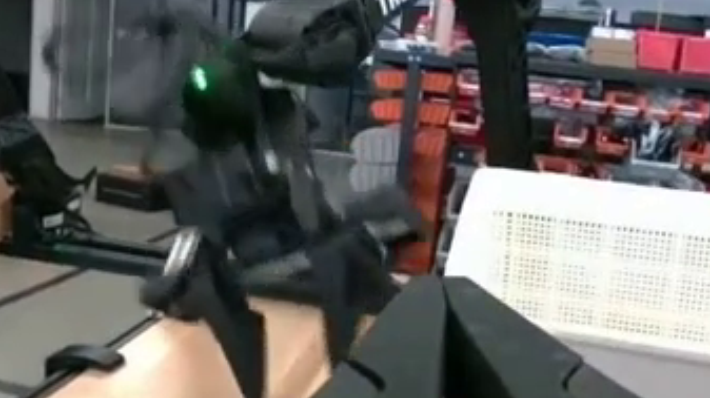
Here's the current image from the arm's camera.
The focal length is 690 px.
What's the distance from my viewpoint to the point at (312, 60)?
44.2 cm
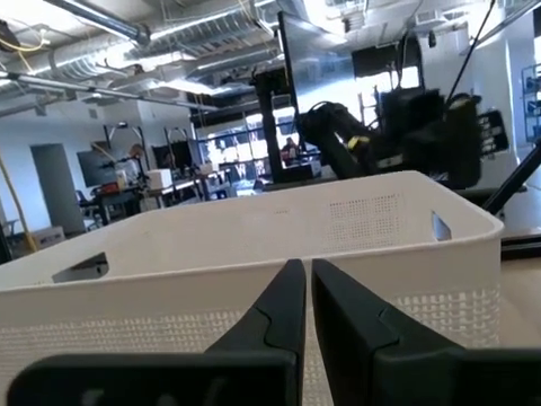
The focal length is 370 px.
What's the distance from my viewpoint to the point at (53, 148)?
510.8 cm
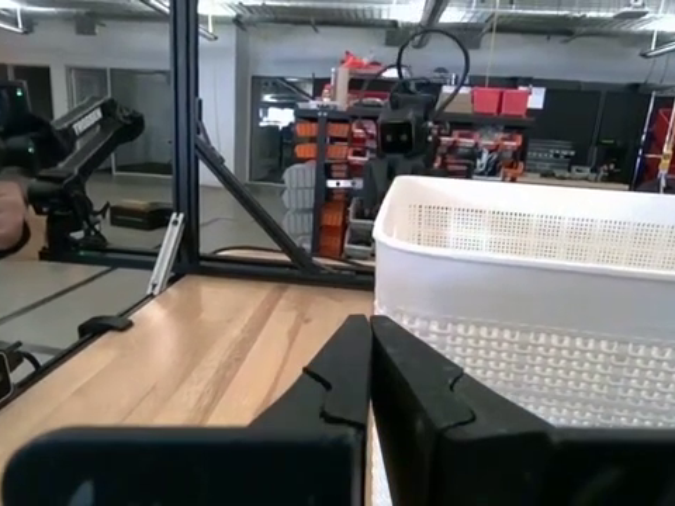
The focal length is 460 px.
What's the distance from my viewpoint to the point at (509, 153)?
205.2 cm
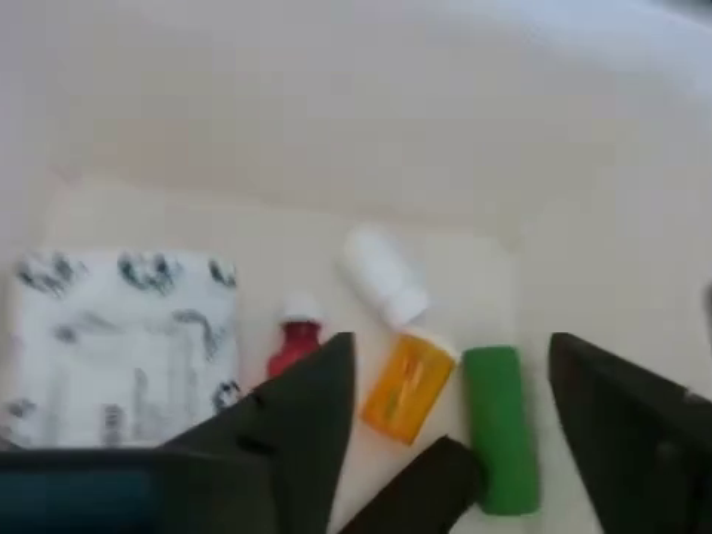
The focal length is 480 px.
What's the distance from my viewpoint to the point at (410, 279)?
35.3 cm
